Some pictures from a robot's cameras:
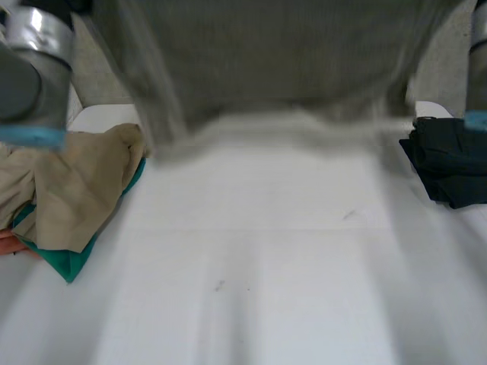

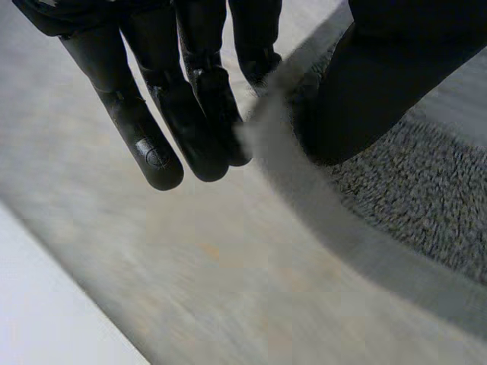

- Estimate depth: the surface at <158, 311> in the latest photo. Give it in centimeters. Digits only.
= 54.2
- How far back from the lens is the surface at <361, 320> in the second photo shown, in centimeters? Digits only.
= 45.1
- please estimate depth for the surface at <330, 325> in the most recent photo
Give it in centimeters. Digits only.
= 46.1
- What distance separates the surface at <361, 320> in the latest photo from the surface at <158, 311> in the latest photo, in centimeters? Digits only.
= 34.8
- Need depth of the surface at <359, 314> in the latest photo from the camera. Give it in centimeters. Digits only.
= 45.3
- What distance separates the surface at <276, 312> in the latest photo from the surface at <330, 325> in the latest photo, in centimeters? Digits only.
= 8.6
